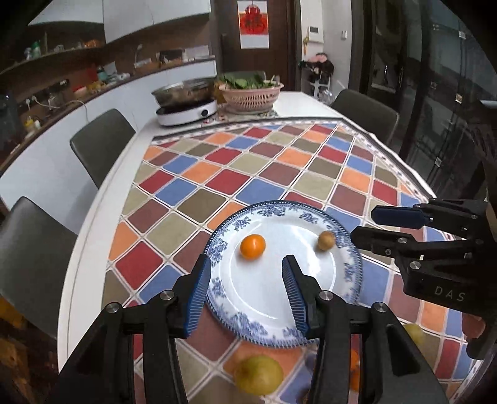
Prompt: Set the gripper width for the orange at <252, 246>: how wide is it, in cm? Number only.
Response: 3.3

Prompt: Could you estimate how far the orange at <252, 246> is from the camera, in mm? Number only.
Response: 238

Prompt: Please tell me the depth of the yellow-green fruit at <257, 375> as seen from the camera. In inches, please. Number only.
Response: 4.8

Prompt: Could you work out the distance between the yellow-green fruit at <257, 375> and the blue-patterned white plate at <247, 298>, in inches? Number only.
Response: 3.9

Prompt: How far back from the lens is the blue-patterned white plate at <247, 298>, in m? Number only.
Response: 0.214

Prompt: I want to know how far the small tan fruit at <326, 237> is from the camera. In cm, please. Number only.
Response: 24.3

